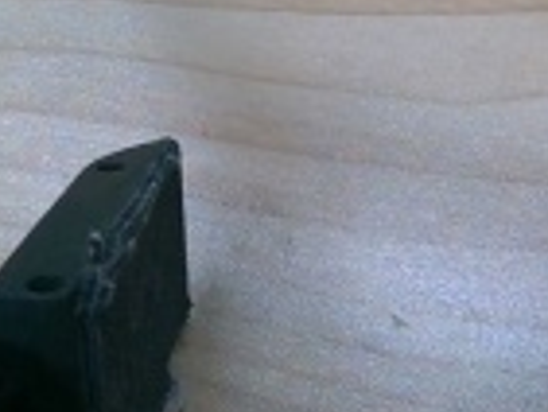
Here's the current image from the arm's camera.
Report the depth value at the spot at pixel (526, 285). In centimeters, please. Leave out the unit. 10.9
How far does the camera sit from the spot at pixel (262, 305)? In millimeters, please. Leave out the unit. 110
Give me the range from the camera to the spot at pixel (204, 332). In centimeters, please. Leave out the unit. 10.9
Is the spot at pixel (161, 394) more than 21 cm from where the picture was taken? no
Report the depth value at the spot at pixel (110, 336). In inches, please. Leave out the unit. 2.8
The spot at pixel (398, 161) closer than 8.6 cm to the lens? no
